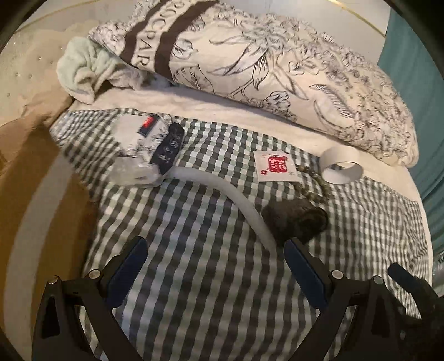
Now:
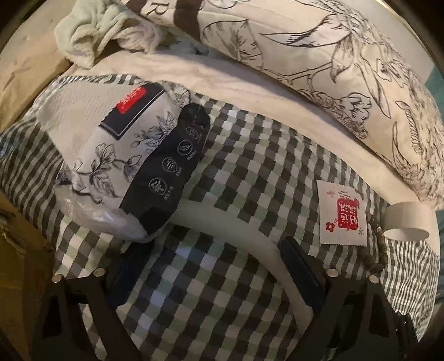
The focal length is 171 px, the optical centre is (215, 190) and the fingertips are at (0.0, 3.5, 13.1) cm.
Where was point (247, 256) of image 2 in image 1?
[213, 189]
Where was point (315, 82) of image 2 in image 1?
[247, 93]
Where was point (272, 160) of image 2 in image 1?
[221, 143]
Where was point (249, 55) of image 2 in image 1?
[204, 86]
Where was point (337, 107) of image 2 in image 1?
[266, 105]
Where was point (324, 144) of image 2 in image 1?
[258, 130]
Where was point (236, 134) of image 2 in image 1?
[200, 135]
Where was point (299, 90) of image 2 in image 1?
[240, 100]
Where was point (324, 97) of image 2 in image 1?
[255, 100]
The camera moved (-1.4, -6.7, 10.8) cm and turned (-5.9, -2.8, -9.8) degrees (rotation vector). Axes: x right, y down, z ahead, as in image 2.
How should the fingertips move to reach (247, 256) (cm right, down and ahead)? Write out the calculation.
In image 1: (213, 189)
Lens distortion: small
With the camera's turn undone = (213, 189) rotated by (5.9, 2.8, 9.8) degrees = (223, 172)
Disparity in y = 172 - 256 = -84 px
Pixels from centre = 172 - 190 = -18 px
Depth = (focal length * move down - pixels from centre * move ahead) / disparity = (171 * (-6.7) - (-18) * 10.8) / (-84) = (-1145.7 - (-194.4)) / (-84) = -951.3 / (-84) = 11.3 cm
Right of the camera: about 2.3 cm
Down from the camera: about 4.7 cm
Offset = (right, down, depth) - fingertips = (2.3, 4.7, 11.3) - (0.0, 3.5, 13.1) = (2.3, 1.2, -1.8) cm
Is that point where the fingertips would close? maybe
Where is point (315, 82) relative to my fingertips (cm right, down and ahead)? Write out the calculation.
In image 1: (247, 93)
Lens distortion: too large to triangulate
Estimated depth: about 14.1 cm
Right of the camera: about 11.4 cm
Down from the camera: about -12.3 cm
Offset = (right, down, depth) - fingertips = (11.4, -12.3, 14.1) - (0.0, 3.5, 13.1) = (11.4, -15.8, 1.0) cm
Is that point where the fingertips would close? no
